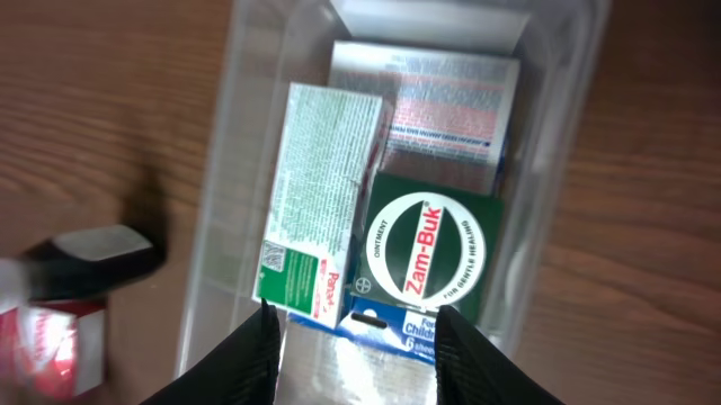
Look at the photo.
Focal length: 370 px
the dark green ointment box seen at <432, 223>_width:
0.061 meters.
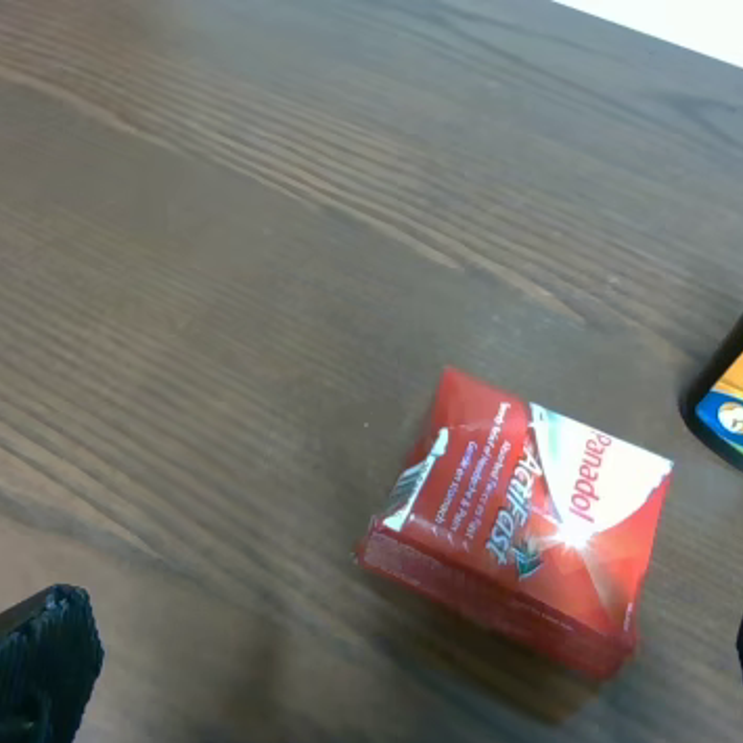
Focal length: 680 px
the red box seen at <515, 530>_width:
0.078 meters.
